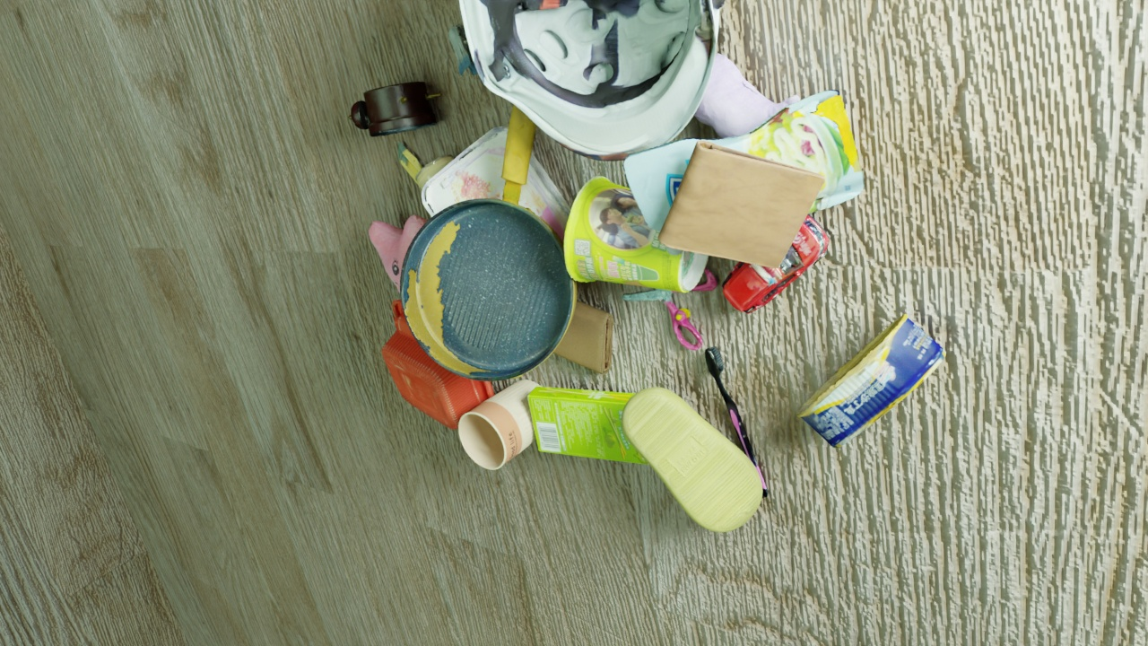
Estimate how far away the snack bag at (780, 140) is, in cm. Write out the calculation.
Edge pixels: (640, 211), (855, 140)
Real size ≈ 19.7 cm
Size in the image = √((855 − 640)² + (211 − 140)²) = 226 px
Focal length ≈ 820 px
Depth = focal length × real size / size in the image = 820 × 19.7 / 226 = 71.5 cm
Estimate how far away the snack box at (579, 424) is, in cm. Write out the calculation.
Edge pixels: (528, 395), (645, 462)
Real size ≈ 16.8 cm
Size in the image = √((645 − 528)² + (462 − 395)²) = 135 px
Depth = focal length × real size / size in the image = 820 × 16.8 / 135 = 102.0 cm
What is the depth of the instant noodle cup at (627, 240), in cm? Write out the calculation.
Edge pixels: (563, 257), (708, 258)
Real size ≈ 14.6 cm
Size in the image = √((708 − 563)² + (258 − 257)²) = 145 px
Depth = focal length × real size / size in the image = 820 × 14.6 / 145 = 82.6 cm
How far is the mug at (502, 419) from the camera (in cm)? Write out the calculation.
Edge pixels: (458, 435), (538, 385)
Real size ≈ 12.5 cm
Size in the image = √((538 − 458)² + (435 − 385)²) = 94 px
Depth = focal length × real size / size in the image = 820 × 12.5 / 94 = 109.0 cm
